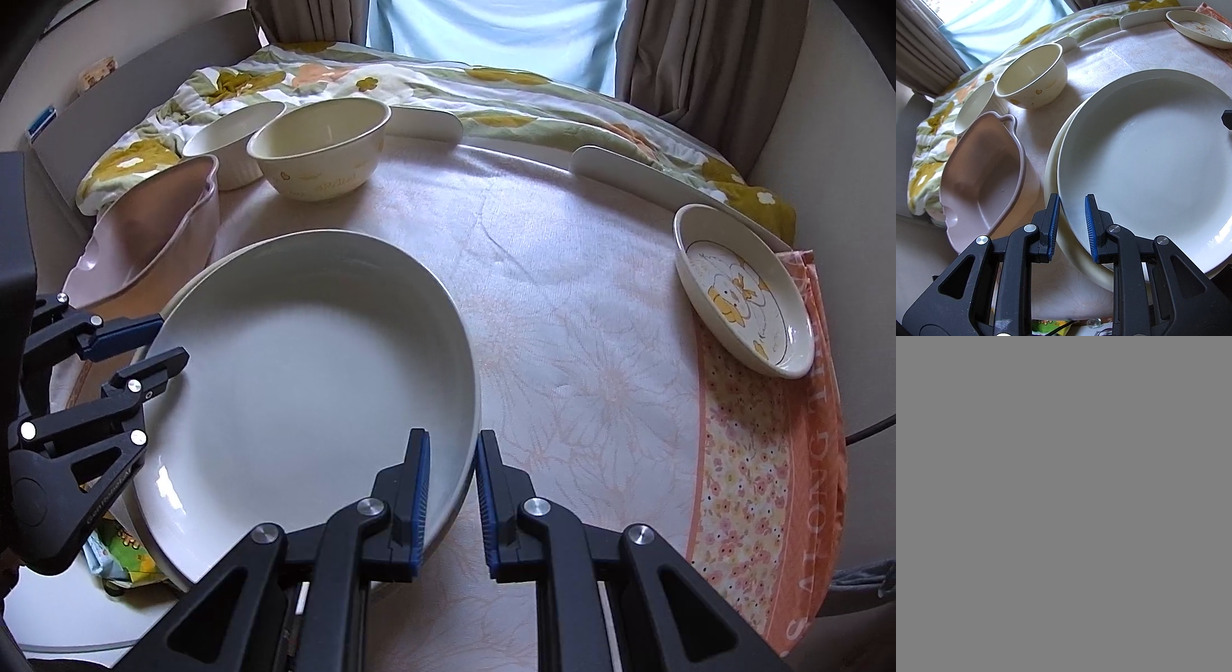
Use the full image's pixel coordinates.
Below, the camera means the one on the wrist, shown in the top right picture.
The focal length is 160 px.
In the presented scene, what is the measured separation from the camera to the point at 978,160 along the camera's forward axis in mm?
212

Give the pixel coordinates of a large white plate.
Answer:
[1160, 165]

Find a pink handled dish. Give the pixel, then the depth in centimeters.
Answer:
(982, 181), 22.6 centimeters

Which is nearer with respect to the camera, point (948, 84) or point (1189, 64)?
point (1189, 64)

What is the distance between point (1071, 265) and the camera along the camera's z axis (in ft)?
0.449

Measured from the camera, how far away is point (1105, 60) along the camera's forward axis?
209 mm

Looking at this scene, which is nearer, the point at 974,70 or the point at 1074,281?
the point at 1074,281

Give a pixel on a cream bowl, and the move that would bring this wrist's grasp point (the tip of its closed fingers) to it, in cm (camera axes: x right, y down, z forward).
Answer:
[1034, 75], offset (-5.9, -18.2, 10.0)

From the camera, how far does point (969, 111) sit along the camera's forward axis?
0.263m

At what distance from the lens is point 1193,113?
0.110 meters

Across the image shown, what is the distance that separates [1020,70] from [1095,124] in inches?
6.93

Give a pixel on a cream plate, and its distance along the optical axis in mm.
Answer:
(1054,165), 138 mm

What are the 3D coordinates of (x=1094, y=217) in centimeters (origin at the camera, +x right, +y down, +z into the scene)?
(1.7, 2.9, 8.7)

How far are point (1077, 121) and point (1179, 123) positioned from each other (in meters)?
0.100

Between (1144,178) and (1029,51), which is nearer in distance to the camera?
(1144,178)

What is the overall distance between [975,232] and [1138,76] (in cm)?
26.3

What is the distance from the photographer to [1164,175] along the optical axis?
12.0cm

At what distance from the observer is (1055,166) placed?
5.43 inches

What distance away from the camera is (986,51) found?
1.004m

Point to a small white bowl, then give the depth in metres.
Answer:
(974,105), 0.264 metres

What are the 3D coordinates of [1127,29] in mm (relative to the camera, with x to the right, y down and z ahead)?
(126, -279, 211)

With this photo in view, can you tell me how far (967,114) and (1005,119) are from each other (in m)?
0.171
